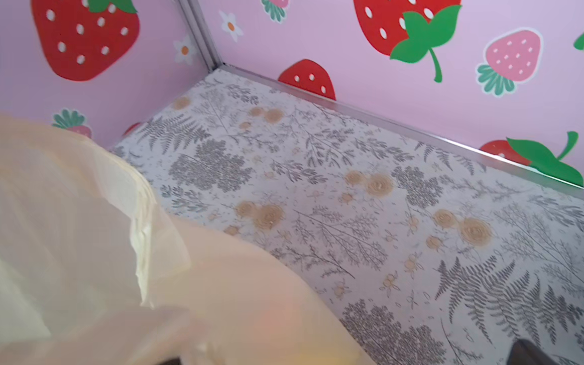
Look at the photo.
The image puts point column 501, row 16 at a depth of 37.3 cm.
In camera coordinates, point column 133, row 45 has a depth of 73.3 cm.
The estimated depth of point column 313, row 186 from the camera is 52.9 cm.
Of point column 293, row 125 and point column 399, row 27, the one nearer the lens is point column 399, row 27.
